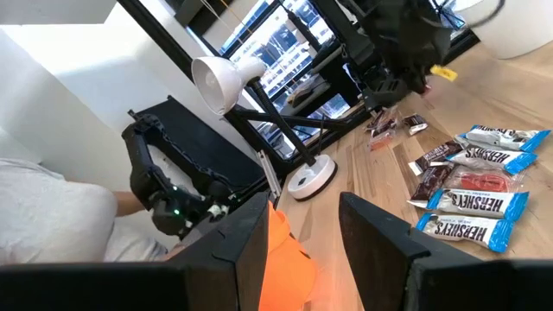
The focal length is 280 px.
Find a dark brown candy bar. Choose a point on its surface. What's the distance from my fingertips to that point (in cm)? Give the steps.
Where the fingertips would meet: pixel (307, 204), depth ≈ 10.9 cm
Dark brown candy bar: pixel (450, 148), depth ≈ 38.7 cm
Forward = object depth - fingertip depth = 38.7 - 10.9 = 27.8 cm
Right of the fingertips ≈ 22.5 cm
Down from the fingertips ≈ -3.0 cm
Distance = √(forward² + right² + down²) = √(27.8² + 22.5² + (-3.0)²) = 35.9 cm
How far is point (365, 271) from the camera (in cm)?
8.2
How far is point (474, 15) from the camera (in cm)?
45.7
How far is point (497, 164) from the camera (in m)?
0.311
